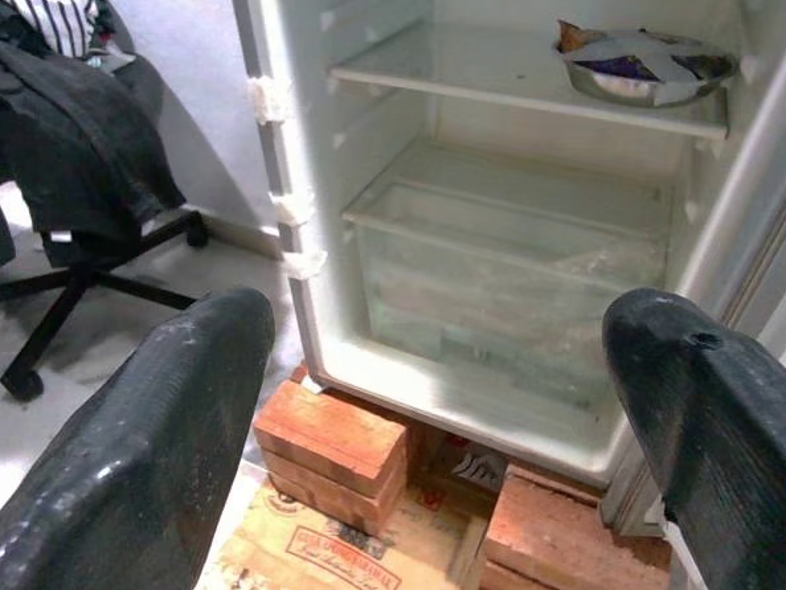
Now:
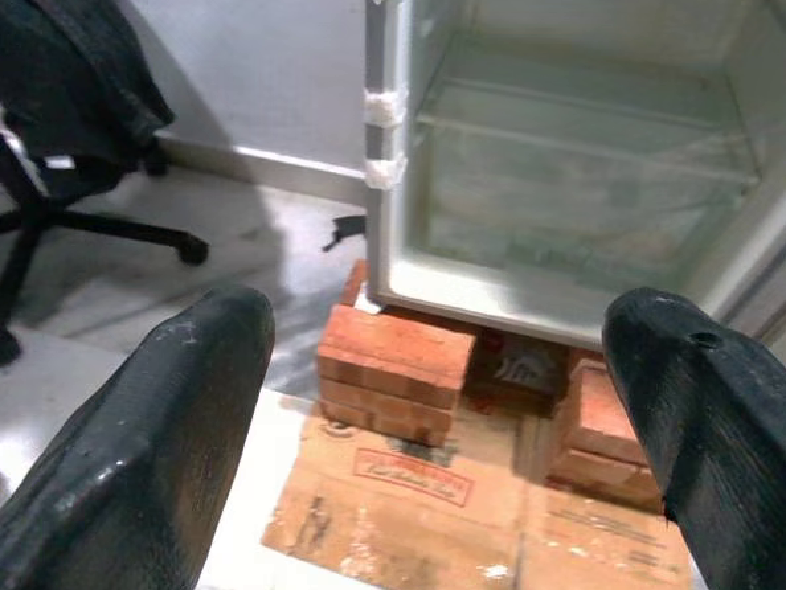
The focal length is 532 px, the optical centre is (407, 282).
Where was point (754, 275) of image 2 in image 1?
hidden
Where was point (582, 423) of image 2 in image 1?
[490, 534]
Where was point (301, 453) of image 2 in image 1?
[244, 521]
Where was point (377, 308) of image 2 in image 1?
[319, 388]
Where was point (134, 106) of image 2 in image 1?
[138, 192]
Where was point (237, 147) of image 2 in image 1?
[263, 227]
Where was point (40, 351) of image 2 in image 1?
[57, 392]
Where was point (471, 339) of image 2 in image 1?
[403, 429]
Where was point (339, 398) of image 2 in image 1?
[282, 472]
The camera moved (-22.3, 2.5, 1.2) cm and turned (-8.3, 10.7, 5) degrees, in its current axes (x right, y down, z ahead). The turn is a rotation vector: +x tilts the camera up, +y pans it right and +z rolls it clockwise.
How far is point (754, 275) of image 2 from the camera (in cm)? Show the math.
In image 1: hidden, so can't triangulate
Depth ≈ 55.1 cm
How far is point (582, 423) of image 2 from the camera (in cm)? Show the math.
In image 1: (490, 534)
Lens distortion: small
Corrected for the turn = (490, 534) rotated by (8.3, -10.7, -5) degrees = (405, 439)
Parallax in x = 405 - 582 = -177 px
Pixels from centre = 405 - 407 = -2 px
Depth = (focal length · move right - pixels from centre · move ahead) / parallax = (532 · (-22.3) - (-2) · 1.2) / (-177) = (-11863.6 - (-2.4)) / (-177) = -11861.2 / (-177) = 67.0 cm
